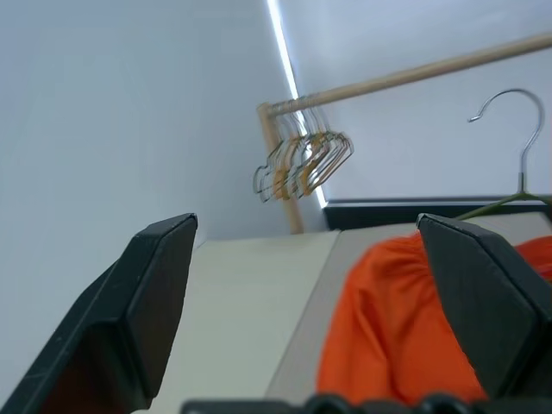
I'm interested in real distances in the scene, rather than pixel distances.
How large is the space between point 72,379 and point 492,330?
0.270ft

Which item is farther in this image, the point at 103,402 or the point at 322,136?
the point at 322,136

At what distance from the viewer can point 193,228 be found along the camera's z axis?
0.333ft

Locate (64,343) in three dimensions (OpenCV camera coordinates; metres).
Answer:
(-0.036, 0.024, 0.059)

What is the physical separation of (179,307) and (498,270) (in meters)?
0.07

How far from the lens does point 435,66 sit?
2.129ft

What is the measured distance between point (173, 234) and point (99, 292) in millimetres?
22

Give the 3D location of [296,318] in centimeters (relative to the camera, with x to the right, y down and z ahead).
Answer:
(3.6, 17.5, 52.9)

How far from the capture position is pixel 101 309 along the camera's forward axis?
62 mm

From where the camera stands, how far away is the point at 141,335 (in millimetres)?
66

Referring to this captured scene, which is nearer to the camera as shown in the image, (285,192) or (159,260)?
(159,260)

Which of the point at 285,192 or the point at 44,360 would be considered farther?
the point at 285,192

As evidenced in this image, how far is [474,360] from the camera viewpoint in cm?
7.9

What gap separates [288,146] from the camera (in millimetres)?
816

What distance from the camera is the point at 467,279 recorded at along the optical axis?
80mm

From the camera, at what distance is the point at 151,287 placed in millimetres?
68

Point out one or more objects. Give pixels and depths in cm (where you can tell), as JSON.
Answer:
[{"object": "wooden pole", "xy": [413, 76], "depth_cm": 67.4}, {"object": "shorts", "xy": [388, 337]}]
